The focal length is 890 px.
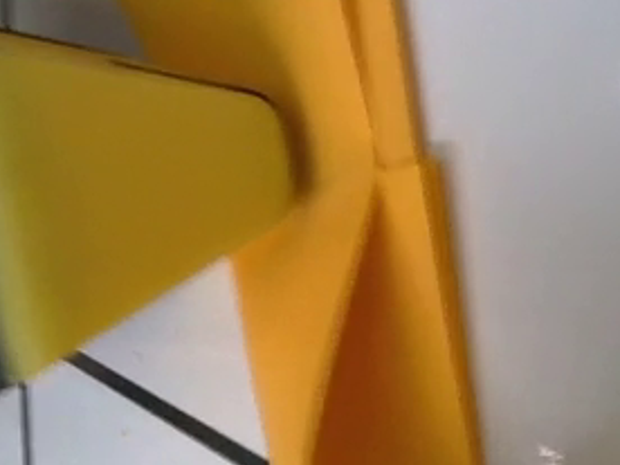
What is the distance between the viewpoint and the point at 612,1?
0.082 metres

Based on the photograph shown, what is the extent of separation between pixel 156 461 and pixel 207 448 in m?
0.018

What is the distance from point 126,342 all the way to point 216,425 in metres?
0.028

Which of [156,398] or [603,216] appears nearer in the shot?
[603,216]

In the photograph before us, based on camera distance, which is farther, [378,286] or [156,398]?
[156,398]

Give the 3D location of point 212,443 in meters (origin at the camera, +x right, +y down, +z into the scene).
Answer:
(-0.016, 0.034, 0.140)

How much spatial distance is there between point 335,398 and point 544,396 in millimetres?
30

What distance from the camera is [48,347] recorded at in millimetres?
92

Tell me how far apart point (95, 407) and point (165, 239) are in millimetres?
81

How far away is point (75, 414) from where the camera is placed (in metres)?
0.177

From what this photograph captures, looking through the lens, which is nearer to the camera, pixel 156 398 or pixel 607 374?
pixel 607 374

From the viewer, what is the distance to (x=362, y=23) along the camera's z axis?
0.103m

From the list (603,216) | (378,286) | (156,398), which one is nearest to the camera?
(603,216)

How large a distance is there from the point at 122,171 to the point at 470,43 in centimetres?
3.9

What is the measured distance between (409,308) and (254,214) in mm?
22

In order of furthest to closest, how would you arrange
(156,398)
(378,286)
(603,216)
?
(156,398), (378,286), (603,216)

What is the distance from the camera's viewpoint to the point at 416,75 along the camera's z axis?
0.329 feet

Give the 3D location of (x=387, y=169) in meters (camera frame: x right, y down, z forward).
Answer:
(0.009, -0.007, 0.102)

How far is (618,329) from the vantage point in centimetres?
8.4

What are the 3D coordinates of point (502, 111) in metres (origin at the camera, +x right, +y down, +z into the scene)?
(0.020, -0.012, 0.092)

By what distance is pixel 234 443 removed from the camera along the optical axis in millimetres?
135

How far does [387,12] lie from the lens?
0.101m

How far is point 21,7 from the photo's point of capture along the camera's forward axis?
0.567 feet
